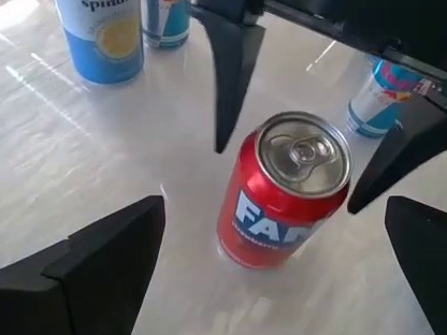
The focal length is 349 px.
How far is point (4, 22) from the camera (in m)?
0.36
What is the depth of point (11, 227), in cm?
25.5
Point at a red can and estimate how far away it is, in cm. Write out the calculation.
Location: (284, 189)
Edges: (239, 150), (317, 228)
Size in pixels = sqrt((317 - 239)^2 + (228 - 150)^2) = 110 px
True size: about 6.0 cm
Distance = focal length * true size / size in pixels = 349 * 6.0 / 110 = 19.0 cm
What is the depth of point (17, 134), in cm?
29.6
